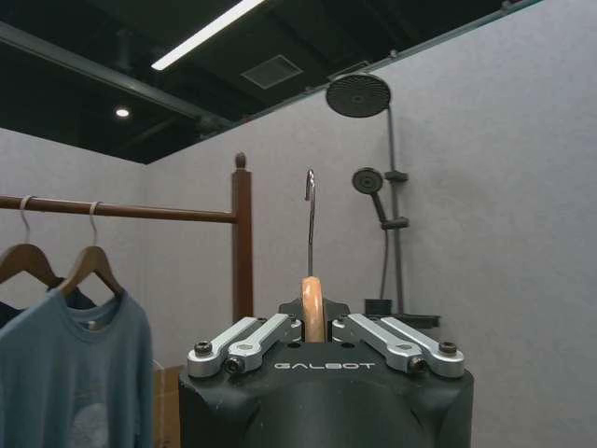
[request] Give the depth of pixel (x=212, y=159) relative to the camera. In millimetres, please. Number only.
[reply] 2309
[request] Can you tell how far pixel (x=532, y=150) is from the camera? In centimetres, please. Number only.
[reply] 119.6
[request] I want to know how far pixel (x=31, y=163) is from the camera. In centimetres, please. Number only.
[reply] 224.4
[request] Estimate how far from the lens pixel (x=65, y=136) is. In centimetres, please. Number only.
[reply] 539.9
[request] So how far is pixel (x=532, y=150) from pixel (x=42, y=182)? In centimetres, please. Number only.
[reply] 260.9
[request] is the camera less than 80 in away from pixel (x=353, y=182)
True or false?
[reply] True
